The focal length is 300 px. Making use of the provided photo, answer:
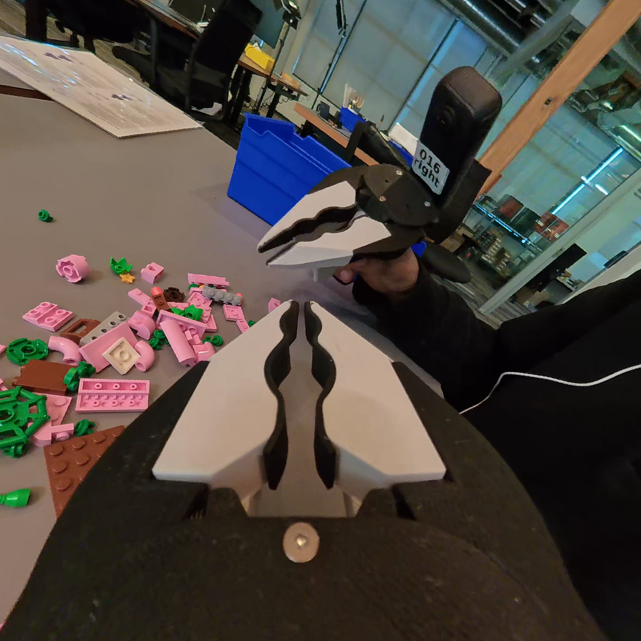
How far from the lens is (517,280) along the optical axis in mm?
3620

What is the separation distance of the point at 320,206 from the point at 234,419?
0.21 meters

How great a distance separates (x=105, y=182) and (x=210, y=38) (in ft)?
6.62

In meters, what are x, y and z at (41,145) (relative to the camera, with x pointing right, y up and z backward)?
(-0.269, 0.167, -0.287)

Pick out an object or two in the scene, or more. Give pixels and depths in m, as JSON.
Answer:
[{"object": "white printed instruction sheet", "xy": [73, 79], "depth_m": 0.434}]

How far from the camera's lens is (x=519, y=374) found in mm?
322

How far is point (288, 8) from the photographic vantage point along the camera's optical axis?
9.712 ft

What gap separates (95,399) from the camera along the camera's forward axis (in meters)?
0.15

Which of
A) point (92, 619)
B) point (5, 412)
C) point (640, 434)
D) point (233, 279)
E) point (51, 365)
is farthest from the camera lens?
point (233, 279)

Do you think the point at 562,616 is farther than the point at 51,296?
No

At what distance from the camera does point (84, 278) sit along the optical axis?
0.669 feet

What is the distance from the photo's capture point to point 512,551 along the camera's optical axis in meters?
0.05

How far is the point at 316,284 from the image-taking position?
1.287 ft

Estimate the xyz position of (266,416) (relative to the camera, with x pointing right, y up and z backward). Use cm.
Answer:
(-1.4, -2.5, -7.6)

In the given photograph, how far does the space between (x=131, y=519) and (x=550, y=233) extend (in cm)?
619.7

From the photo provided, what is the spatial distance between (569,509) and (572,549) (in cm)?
2.4

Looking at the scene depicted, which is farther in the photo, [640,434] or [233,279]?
[233,279]

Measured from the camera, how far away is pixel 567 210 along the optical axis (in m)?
4.97
